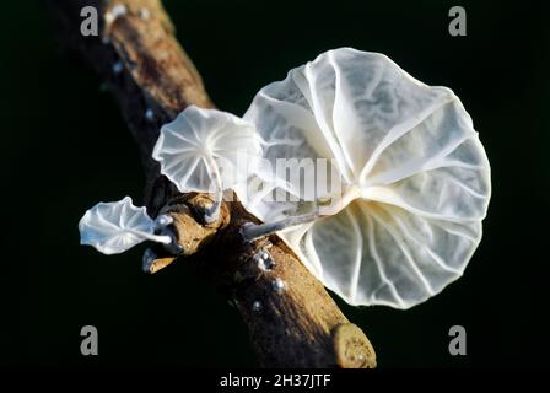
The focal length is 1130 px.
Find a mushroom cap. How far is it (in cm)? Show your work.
Pixel: (378, 176)
Edges: (312, 63), (437, 291)
Span in pixels = √((437 - 312)² + (291 - 63)²) = 260 px
True span ≈ 1.9 cm
Distance from the camera = focal length × true span / span in pixels = 1130 × 1.9 / 260 = 8.3 cm
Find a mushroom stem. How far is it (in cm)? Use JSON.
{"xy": [275, 226], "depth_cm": 8.2}
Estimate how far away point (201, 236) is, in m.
0.081
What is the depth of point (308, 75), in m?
0.083
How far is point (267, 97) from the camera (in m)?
0.084
